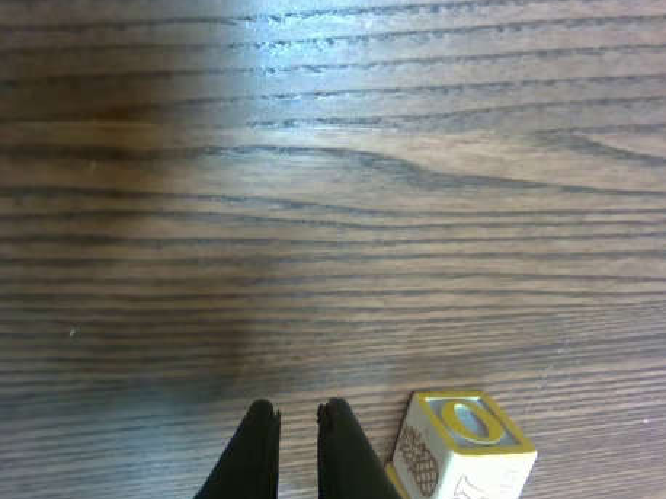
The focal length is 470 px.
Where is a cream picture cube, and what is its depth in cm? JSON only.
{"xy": [463, 458], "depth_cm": 13.8}
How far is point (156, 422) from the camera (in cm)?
14.4
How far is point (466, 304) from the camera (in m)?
0.152
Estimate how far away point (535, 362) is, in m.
0.169
